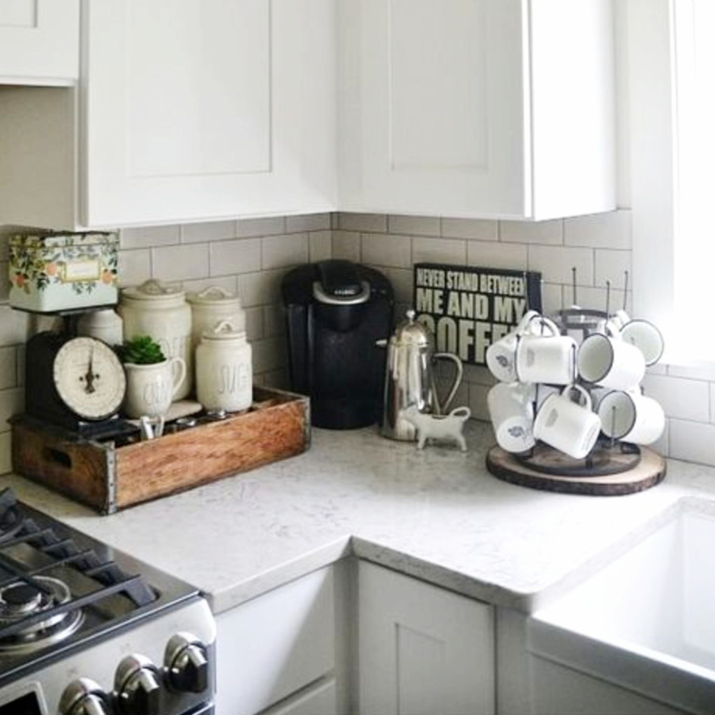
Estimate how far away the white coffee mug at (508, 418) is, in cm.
189.9
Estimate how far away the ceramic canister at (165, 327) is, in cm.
199.5
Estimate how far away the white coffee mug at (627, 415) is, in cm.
187.6
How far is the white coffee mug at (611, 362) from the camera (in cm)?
181.7
